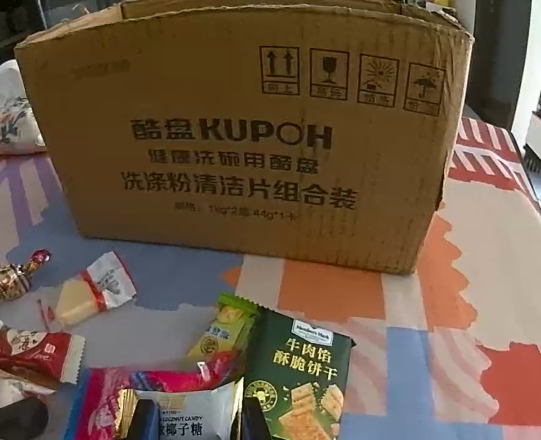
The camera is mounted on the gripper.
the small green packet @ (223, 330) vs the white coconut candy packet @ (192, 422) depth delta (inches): 3.2
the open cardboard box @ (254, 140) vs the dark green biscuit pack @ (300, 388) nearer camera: dark green biscuit pack
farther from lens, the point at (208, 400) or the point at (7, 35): point at (7, 35)
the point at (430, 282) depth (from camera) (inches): 8.8
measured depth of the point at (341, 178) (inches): 7.5
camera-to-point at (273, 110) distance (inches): 6.8
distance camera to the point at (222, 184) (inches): 8.1
